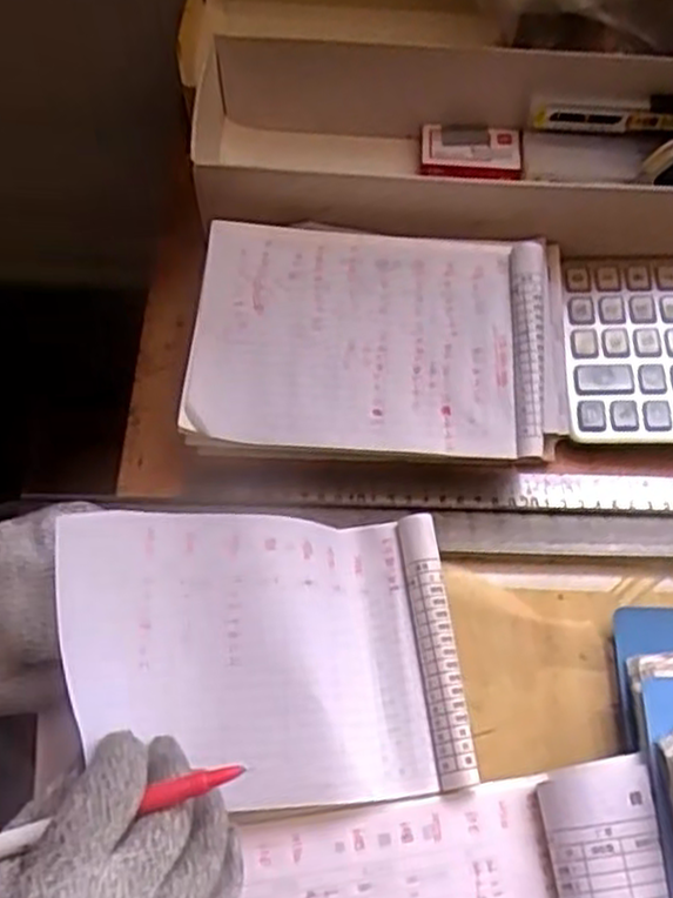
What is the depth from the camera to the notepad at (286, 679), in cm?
40.3
